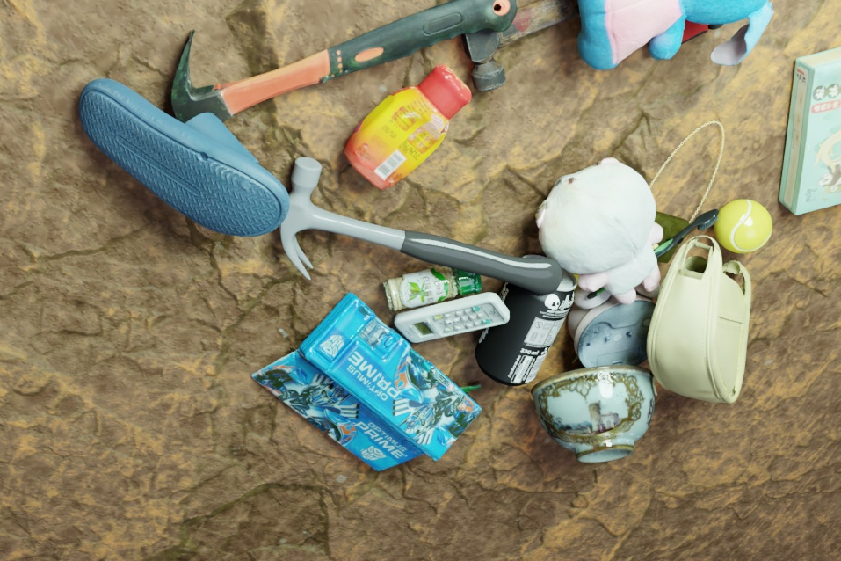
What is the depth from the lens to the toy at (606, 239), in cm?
90.0
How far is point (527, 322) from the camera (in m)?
0.92
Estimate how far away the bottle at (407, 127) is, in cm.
80.1
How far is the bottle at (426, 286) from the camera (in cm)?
92.1
